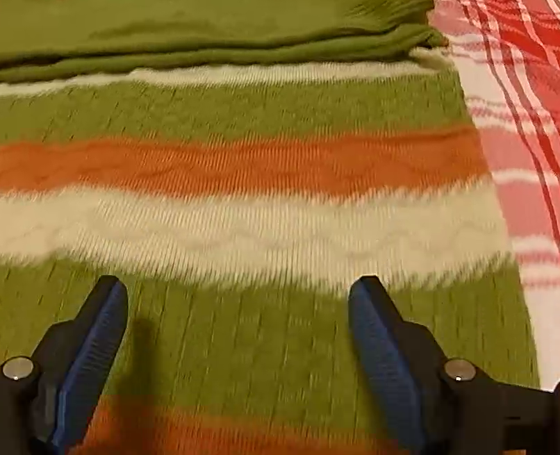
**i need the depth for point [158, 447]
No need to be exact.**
12 centimetres.

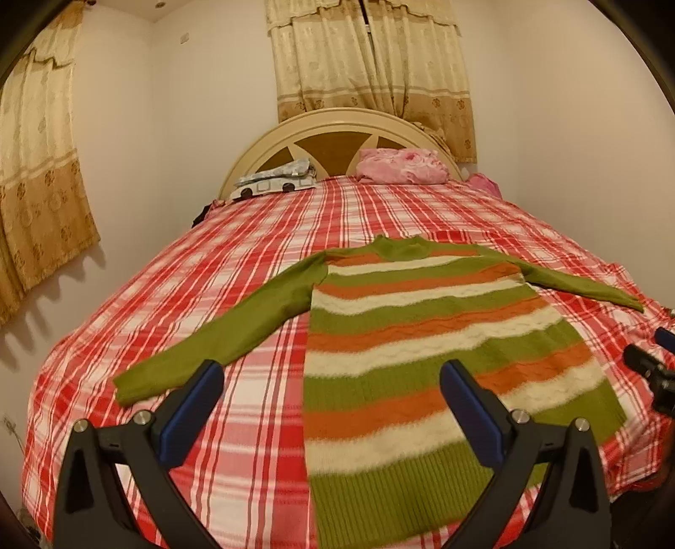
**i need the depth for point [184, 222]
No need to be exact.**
200 centimetres.

